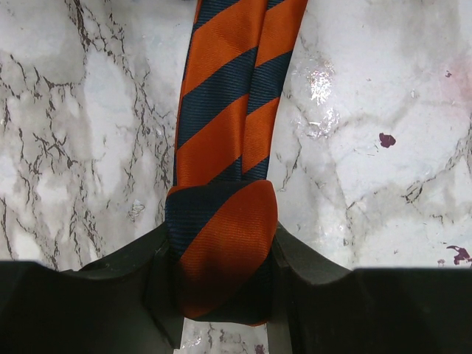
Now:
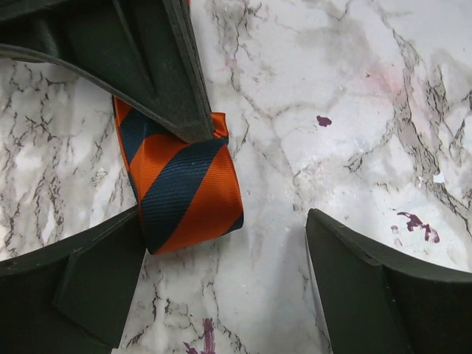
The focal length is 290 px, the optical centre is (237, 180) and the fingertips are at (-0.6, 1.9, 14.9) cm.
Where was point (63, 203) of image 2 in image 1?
[102, 241]
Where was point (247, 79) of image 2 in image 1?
[300, 79]
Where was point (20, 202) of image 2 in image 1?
[56, 240]
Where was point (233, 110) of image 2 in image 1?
[283, 125]
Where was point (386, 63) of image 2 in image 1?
out of view
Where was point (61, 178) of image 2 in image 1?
[94, 213]
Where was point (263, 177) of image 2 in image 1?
[314, 209]
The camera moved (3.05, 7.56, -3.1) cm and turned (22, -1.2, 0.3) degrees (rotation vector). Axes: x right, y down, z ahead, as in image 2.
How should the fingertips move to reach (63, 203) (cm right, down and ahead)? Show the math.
Same point in image 1: (102, 241)
Lens distortion: small
Without the rotation = (102, 241) rotated by (-22, 1.2, -0.3) degrees = (87, 374)
Shift in y = 374 - 203 = 171 px
Pixels from centre = 374 - 180 = 194 px
Depth = (focal length · move down - pixels from centre · move ahead) / shift = (290 · 7.56 - 194 · (-3.1)) / 171 = (2192.4 - (-601.4)) / 171 = 2793.8 / 171 = 16.3 cm
Right of the camera ≈ -10.0 cm
Down from the camera ≈ 1.3 cm
From the fingertips = (right, down, depth) - fingertips = (-10.0, 1.3, 16.3) - (-0.6, 1.9, 14.9) = (-9.4, -0.6, 1.4) cm
Between the fingers? no
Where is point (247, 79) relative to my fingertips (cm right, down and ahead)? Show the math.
Same point in image 1: (300, 79)
Lens distortion: small
Without the rotation = (300, 79) rotated by (-22, 1.2, -0.3) degrees = (303, 194)
Shift in y = 194 - 79 = 115 px
Pixels from centre = 194 - 180 = 14 px
Depth = (focal length · move down - pixels from centre · move ahead) / shift = (290 · 7.56 - 14 · (-3.1)) / 115 = (2192.4 - (-43.4)) / 115 = 2235.8 / 115 = 19.4 cm
Right of the camera = (x - centre x) · depth / focal length = (247 - 237) · 19.4 / 290 = 0.7 cm
Down from the camera = (y - centre y) · depth / focal length = (79 - 180) · 19.4 / 290 = -6.8 cm
From the fingertips = (right, down, depth) - fingertips = (0.7, -6.8, 19.4) - (-0.6, 1.9, 14.9) = (1.3, -8.7, 4.5) cm
Between the fingers? no
